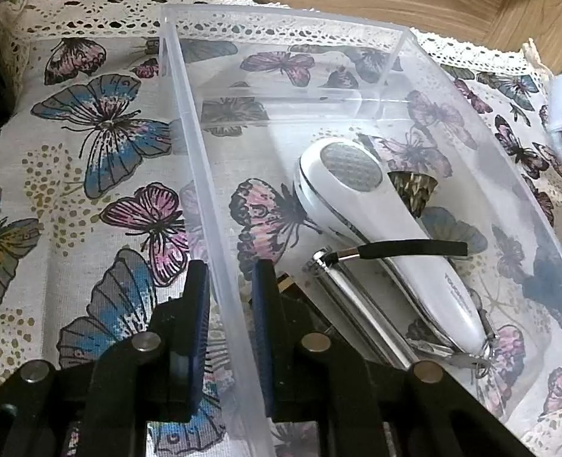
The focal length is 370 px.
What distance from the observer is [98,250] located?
15.8 centimetres

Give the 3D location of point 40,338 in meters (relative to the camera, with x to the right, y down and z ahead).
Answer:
(-0.101, 0.051, 0.128)

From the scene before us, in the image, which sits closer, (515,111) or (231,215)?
(231,215)

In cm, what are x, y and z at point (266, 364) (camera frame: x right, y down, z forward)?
(-0.3, 3.1, 7.9)

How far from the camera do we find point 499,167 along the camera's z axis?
16.9 centimetres

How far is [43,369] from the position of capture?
2.46 inches

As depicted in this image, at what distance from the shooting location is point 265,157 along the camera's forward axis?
0.705 ft

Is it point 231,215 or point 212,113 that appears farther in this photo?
point 212,113

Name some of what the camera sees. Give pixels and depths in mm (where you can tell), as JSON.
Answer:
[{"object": "white handheld appliance", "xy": [388, 224], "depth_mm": 171}, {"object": "clear plastic bin", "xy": [382, 32]}]

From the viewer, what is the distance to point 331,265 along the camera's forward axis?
170 millimetres

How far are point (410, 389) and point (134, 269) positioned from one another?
0.13 metres

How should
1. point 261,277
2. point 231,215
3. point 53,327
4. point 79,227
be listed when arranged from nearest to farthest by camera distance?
1. point 261,277
2. point 53,327
3. point 79,227
4. point 231,215

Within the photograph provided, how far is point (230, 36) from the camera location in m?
0.18

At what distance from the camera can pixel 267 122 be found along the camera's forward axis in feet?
0.76

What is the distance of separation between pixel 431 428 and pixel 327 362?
27 millimetres

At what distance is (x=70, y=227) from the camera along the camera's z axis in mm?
159

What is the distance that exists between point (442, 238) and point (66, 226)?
21.7 centimetres

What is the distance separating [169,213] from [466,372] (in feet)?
0.60
